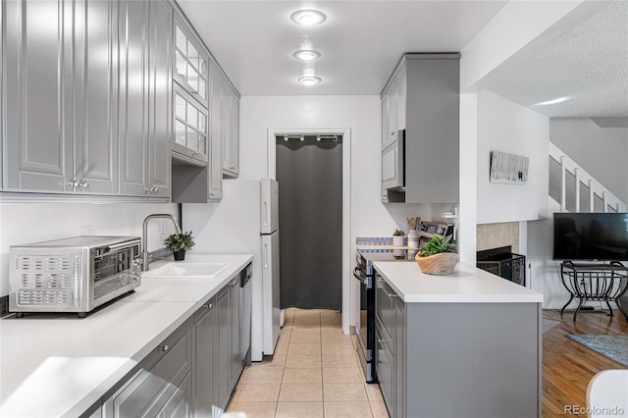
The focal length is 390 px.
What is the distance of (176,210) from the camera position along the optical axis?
3340mm

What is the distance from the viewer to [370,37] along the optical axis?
265cm

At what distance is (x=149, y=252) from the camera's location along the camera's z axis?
2809mm

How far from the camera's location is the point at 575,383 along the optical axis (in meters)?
3.02

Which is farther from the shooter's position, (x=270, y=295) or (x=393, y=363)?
(x=270, y=295)

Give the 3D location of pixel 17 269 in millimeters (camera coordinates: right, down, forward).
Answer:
(-1101, 224, 1446)

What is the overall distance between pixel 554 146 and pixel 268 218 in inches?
161

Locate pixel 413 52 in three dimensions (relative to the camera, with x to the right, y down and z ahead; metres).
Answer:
(0.76, -1.19, 2.96)

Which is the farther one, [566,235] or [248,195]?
[566,235]

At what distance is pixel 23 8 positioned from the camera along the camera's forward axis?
1103 mm

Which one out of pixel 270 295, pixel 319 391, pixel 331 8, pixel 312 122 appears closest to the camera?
pixel 331 8

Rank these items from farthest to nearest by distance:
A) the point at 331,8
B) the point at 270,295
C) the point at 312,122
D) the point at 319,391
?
the point at 312,122
the point at 270,295
the point at 319,391
the point at 331,8

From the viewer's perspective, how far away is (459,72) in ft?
9.87

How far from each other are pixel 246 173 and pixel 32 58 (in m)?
2.97

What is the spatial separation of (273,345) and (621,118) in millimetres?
5796

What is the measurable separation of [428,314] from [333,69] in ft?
7.13

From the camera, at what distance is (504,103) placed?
4.29m

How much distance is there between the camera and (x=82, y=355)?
114cm

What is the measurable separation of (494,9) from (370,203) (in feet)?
7.19

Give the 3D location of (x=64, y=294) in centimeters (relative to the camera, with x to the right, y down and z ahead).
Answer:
(-93, 32, 146)

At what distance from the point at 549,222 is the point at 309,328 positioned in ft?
11.1

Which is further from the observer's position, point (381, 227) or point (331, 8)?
point (381, 227)

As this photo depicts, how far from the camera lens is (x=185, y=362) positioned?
171 centimetres
